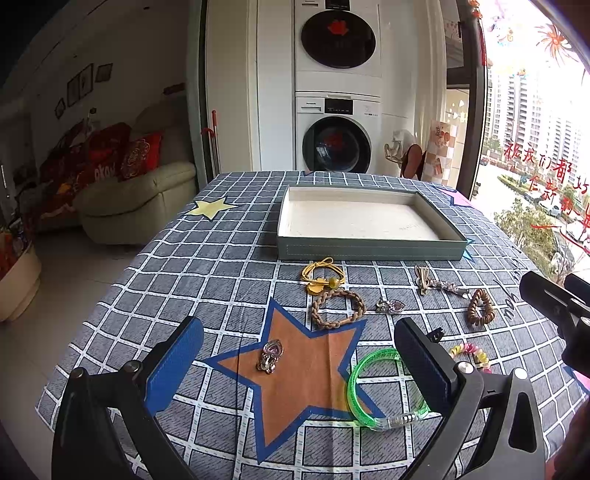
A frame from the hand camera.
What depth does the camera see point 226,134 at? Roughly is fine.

Estimated at 46 inches.

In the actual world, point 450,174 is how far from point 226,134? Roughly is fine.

~55 inches

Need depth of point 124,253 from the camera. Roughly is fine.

The camera is 49 inches from point 124,253.

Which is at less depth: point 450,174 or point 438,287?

Point 438,287 is closer.

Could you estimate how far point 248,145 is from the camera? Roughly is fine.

It's 48 inches away.

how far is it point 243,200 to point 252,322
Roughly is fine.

13 inches

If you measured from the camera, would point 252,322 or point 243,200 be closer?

It looks like point 252,322 is nearer.

